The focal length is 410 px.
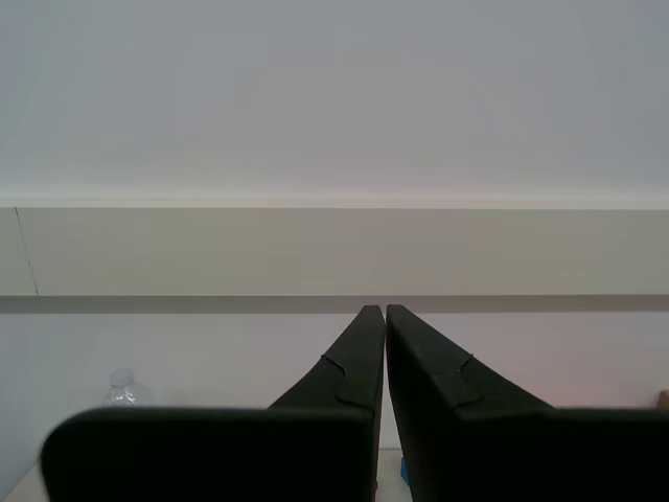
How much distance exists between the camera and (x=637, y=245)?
45.4cm

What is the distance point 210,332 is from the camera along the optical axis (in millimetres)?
503

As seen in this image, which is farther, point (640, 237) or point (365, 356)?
point (640, 237)

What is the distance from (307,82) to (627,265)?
1.335ft

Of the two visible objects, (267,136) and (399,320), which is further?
(267,136)

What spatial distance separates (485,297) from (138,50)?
463 mm

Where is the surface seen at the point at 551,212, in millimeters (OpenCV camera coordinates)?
(233, -40, 439)

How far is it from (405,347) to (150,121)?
42.7cm

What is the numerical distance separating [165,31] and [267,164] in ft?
0.518

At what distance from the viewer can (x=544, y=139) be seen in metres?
0.433

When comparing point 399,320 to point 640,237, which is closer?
point 399,320

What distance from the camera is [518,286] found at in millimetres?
466

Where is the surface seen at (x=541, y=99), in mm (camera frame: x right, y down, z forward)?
(214, -155, 420)

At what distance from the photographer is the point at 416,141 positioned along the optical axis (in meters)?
0.432

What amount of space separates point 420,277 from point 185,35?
1.138 ft

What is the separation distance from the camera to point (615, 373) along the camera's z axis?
1.701ft

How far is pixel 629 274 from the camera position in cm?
46.4

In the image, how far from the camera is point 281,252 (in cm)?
44.9

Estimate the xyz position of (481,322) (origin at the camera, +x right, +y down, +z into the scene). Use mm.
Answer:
(178, 88, 496)

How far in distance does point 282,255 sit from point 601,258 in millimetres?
356

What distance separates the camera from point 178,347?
1.672ft
